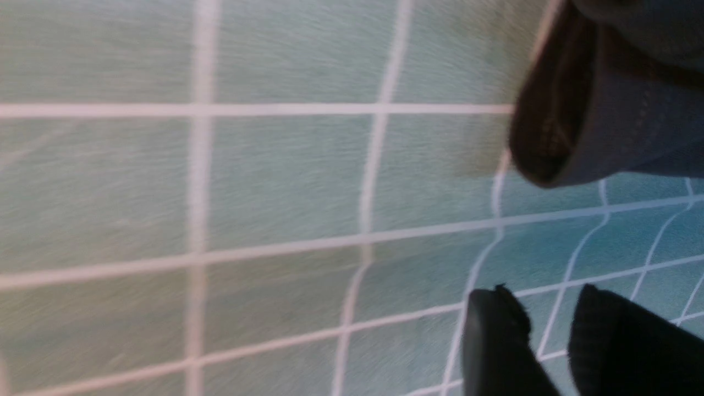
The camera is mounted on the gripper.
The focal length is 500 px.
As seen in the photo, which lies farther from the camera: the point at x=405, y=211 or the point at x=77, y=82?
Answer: The point at x=405, y=211.
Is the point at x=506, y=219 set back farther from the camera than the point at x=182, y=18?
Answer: Yes.
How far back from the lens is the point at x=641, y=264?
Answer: Approximately 0.222m.
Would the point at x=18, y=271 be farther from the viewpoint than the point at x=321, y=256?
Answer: No.
